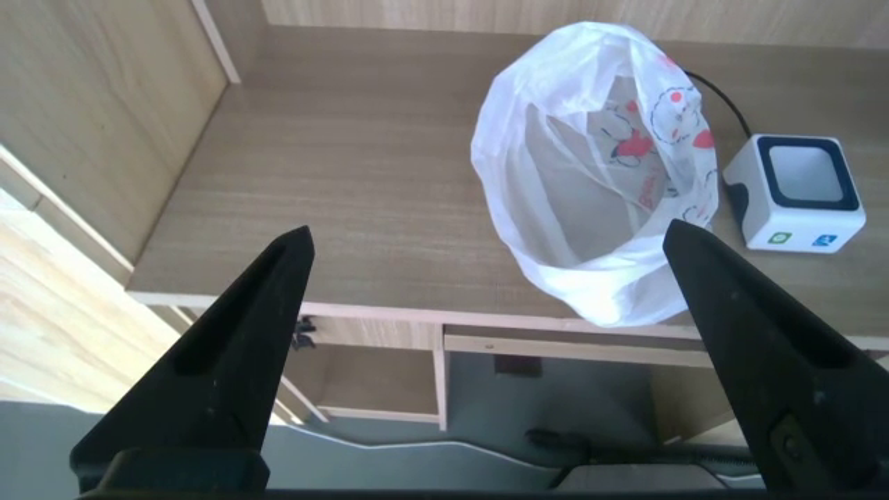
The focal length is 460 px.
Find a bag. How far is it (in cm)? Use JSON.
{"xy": [593, 154], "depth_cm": 55.1}
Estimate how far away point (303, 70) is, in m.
0.633
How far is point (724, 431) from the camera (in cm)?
85.6
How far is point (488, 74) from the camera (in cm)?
64.0
